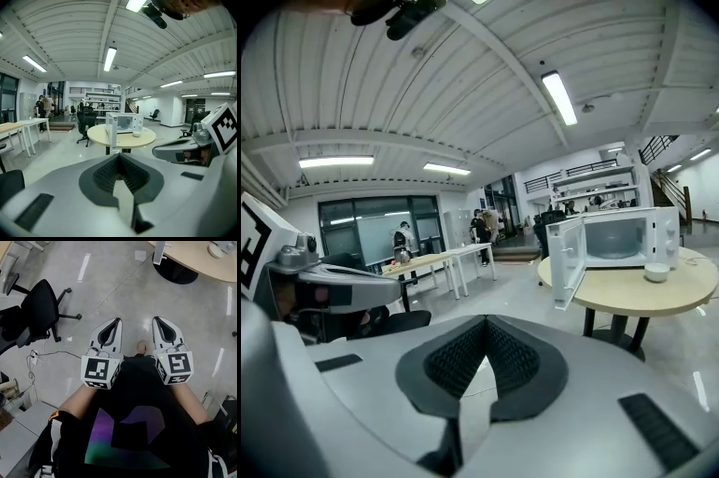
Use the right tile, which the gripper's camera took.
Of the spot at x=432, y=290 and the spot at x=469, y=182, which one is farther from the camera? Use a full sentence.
Of the spot at x=469, y=182 and the spot at x=432, y=290, the more remote from the camera is the spot at x=469, y=182.

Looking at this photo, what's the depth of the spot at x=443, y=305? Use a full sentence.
The depth at the spot at x=443, y=305 is 2.18m.

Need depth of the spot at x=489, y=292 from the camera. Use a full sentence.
Judging by eye, the spot at x=489, y=292 is 2.32m from the camera.

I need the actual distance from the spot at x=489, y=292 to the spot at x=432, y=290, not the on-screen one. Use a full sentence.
The distance separating the spot at x=489, y=292 and the spot at x=432, y=290 is roughly 1.34m.

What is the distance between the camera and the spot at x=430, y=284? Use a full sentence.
Along the camera's viewing axis, the spot at x=430, y=284 is 3.30m out.

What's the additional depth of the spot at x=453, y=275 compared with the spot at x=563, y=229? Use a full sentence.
With the spot at x=563, y=229 set to zero depth, the spot at x=453, y=275 sits at 1.87m.

